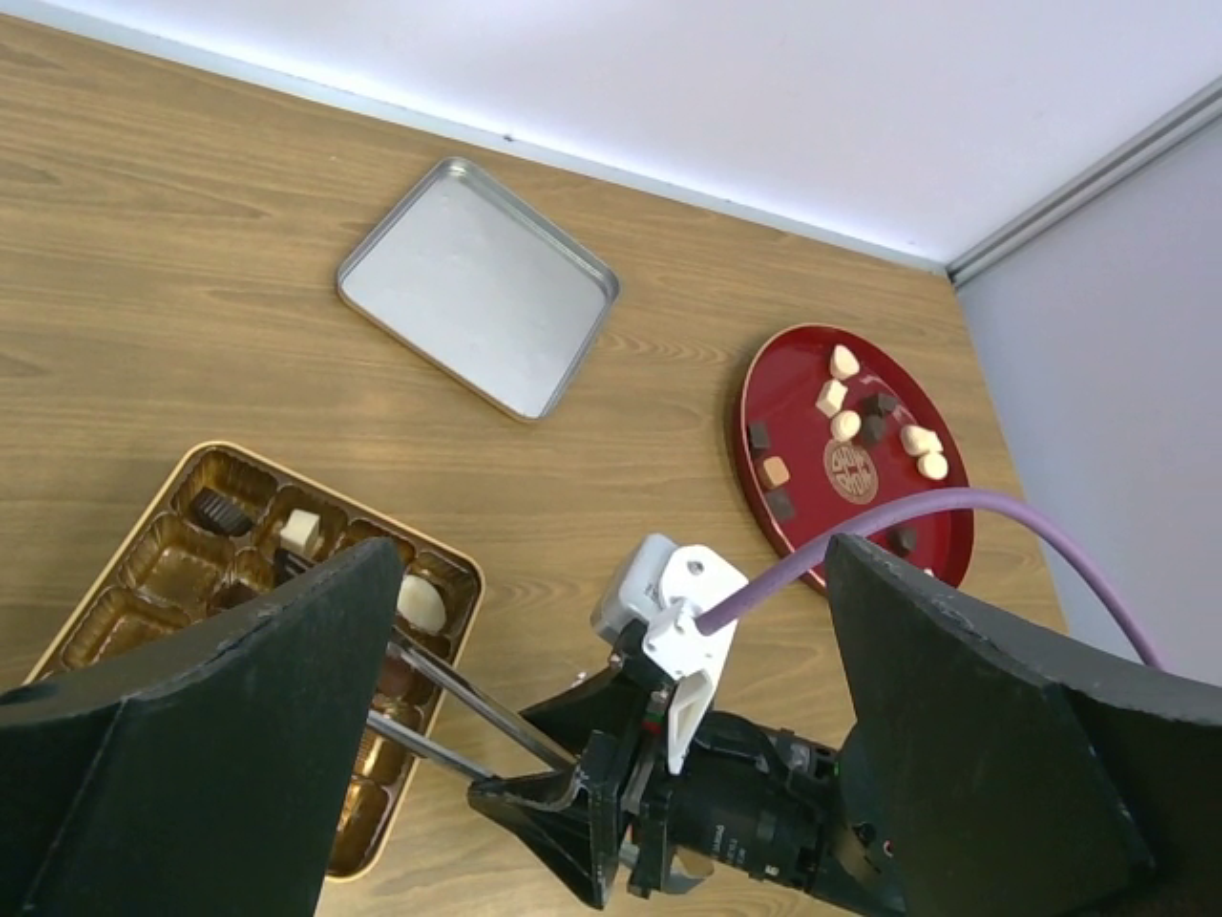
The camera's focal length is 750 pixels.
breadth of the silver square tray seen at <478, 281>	18.8 cm
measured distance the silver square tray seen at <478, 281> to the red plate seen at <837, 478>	37.9 cm
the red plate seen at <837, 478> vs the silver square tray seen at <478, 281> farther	The red plate
